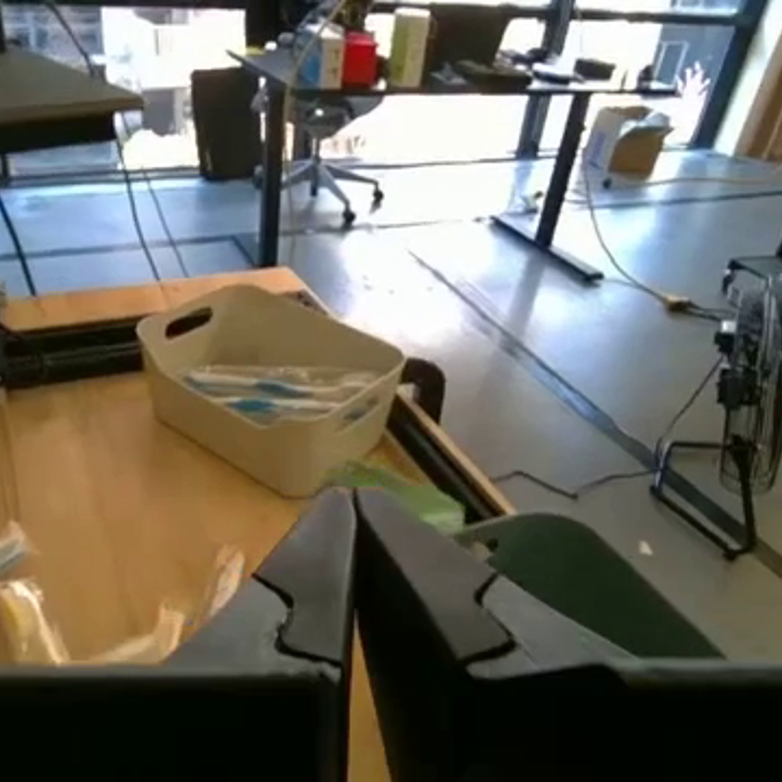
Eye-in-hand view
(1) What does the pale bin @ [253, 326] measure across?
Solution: ~0.224 metres
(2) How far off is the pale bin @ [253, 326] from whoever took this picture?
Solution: ~0.654 metres
